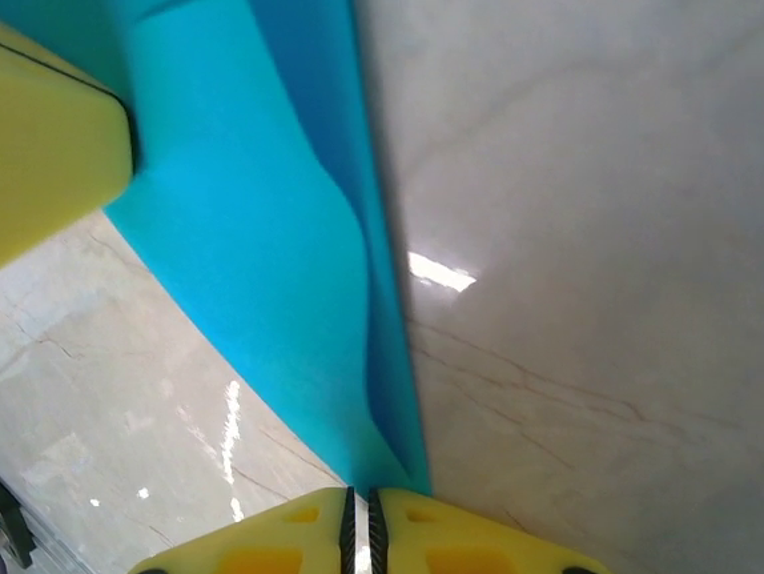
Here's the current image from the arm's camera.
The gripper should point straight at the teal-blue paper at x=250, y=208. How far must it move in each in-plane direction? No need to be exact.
left 2 centimetres, then up 5 centimetres
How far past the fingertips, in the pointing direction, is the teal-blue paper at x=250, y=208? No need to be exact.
about 1 centimetre
